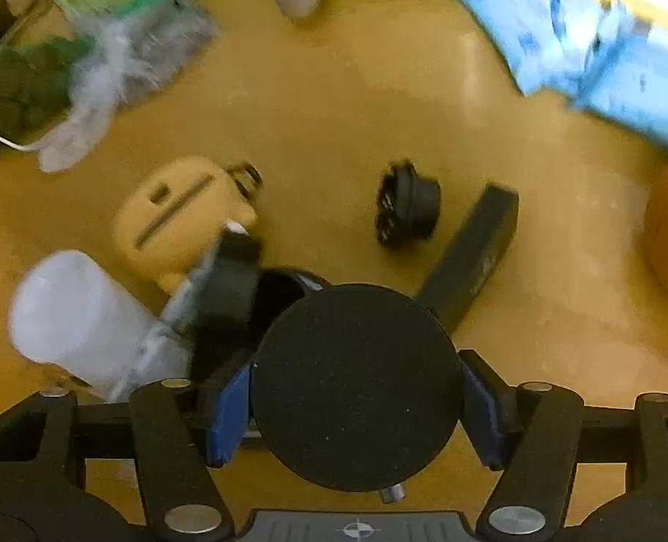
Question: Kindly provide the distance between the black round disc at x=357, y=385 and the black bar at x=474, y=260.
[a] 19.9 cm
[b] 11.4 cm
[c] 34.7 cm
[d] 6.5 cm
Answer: [b]

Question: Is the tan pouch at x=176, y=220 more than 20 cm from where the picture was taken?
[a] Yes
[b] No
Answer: [a]

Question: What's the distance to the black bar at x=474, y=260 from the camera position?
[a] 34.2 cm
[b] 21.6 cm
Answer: [b]

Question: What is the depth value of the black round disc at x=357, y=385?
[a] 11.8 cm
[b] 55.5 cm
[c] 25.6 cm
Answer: [a]

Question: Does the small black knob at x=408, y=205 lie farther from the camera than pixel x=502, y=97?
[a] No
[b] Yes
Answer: [a]

